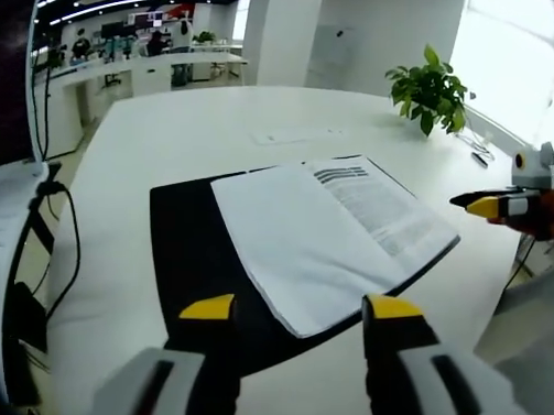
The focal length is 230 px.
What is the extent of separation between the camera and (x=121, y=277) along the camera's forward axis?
9.35 inches

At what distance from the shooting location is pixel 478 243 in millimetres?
341

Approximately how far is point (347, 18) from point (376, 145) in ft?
10.540

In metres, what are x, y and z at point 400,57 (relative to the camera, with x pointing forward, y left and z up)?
(2.052, -1.440, 1.780)

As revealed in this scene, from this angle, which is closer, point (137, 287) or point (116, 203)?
point (137, 287)

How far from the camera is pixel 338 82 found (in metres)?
3.016

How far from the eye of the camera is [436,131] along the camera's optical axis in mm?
946

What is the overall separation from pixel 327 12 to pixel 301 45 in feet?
3.755

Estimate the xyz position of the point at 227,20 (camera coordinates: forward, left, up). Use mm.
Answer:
(5502, 1764, 5876)

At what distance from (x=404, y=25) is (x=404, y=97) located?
2.245 metres

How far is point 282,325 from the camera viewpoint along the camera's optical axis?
22.8 centimetres

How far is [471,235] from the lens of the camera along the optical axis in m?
0.360

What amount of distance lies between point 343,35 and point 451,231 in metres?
3.433

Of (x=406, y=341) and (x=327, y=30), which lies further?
(x=327, y=30)

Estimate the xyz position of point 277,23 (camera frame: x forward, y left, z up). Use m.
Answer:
(2.116, 0.057, 2.160)

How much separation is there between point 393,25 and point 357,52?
691mm

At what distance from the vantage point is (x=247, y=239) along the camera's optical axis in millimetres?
314

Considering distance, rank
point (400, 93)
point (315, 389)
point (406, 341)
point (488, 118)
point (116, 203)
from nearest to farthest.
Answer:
point (406, 341), point (315, 389), point (116, 203), point (400, 93), point (488, 118)

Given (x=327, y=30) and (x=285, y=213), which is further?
(x=327, y=30)

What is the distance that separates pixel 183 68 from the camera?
364.1 centimetres

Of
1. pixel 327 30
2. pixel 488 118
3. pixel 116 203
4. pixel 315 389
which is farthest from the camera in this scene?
pixel 327 30

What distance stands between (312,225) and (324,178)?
0.127 m

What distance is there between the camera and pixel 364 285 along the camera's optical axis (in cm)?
26.4
